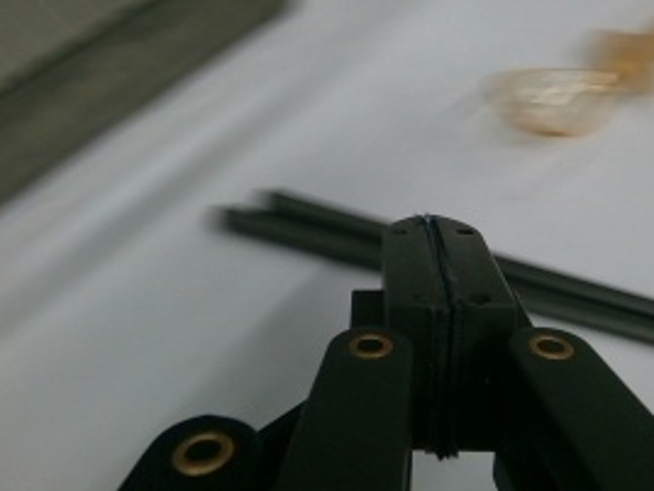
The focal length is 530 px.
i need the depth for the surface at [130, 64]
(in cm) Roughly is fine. 15
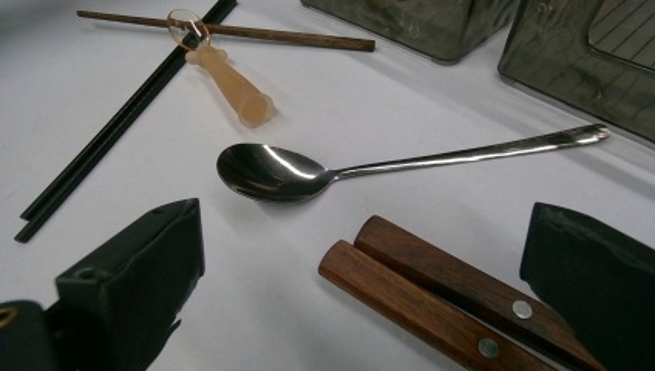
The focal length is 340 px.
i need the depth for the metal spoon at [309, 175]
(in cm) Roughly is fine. 15
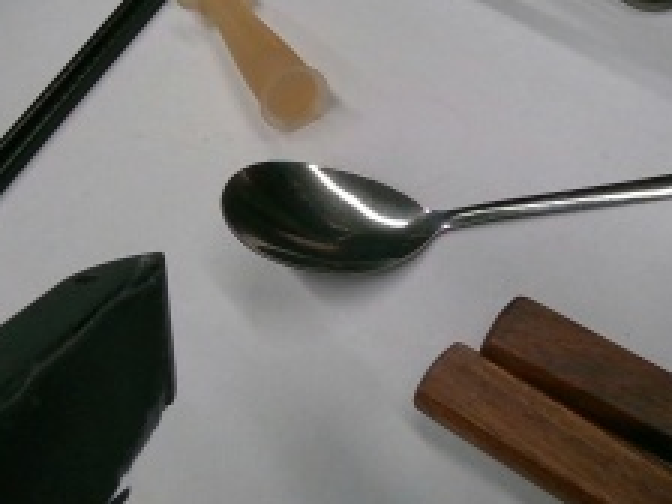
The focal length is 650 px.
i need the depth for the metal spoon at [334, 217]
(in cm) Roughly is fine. 15
